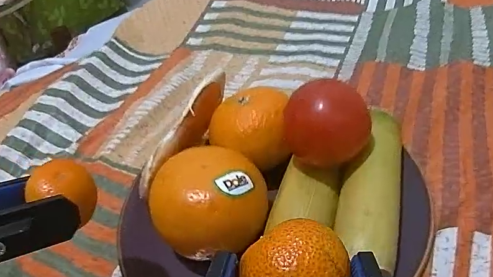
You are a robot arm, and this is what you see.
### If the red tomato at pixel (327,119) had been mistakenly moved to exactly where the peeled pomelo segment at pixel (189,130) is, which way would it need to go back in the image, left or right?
right

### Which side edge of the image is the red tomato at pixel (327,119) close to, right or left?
right

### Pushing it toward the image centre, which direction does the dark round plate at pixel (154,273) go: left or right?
right

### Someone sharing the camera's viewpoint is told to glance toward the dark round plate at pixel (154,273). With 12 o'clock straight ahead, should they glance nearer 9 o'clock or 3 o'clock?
9 o'clock

